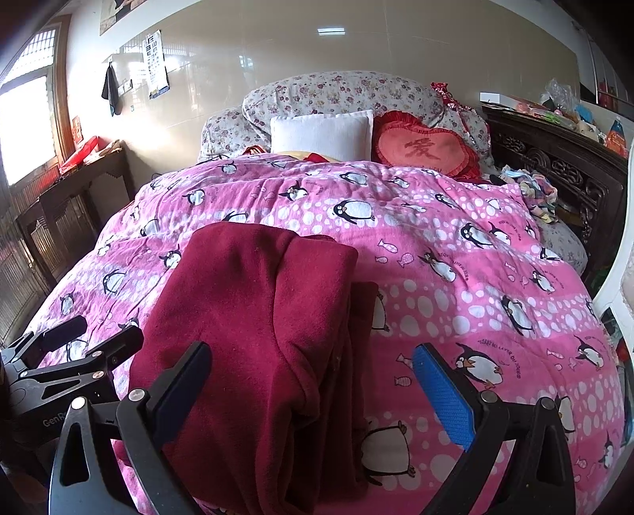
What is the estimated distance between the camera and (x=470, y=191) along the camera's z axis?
0.41 m

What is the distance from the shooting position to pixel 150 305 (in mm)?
267

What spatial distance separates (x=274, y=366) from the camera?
0.13 metres

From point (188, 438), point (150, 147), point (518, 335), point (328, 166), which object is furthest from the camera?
point (150, 147)

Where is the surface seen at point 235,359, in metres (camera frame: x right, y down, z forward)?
(-0.049, 0.056, 0.144)

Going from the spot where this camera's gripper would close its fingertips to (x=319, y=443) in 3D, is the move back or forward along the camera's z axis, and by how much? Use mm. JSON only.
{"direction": "back", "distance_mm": 22}

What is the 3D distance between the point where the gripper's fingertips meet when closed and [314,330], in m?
0.01

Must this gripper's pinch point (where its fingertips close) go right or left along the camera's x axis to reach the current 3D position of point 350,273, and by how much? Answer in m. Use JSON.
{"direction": "right", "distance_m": 0.028}

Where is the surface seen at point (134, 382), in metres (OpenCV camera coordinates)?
(-0.123, 0.075, 0.122)

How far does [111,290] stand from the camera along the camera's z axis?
0.941 feet

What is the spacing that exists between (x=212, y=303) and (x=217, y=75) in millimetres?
1476

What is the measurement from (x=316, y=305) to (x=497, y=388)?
166mm

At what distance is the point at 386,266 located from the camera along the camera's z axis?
255 millimetres

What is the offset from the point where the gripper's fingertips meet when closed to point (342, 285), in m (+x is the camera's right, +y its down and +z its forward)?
(0.020, -0.027, 0.045)

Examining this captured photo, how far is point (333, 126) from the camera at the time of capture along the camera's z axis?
764mm

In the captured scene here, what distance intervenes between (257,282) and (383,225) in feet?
0.55

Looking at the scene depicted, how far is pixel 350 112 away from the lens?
2.667 ft

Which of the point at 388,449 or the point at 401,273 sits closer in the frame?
the point at 388,449

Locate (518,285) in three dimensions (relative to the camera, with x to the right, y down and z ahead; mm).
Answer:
(266, 16, 231)

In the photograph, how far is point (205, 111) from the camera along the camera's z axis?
1.11m

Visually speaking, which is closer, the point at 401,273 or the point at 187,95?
the point at 401,273

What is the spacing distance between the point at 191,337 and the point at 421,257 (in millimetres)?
243

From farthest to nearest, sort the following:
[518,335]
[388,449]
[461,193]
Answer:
[461,193]
[518,335]
[388,449]

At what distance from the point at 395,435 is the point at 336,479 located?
2.30 inches

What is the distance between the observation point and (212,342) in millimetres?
158

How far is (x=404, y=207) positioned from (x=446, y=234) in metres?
0.08
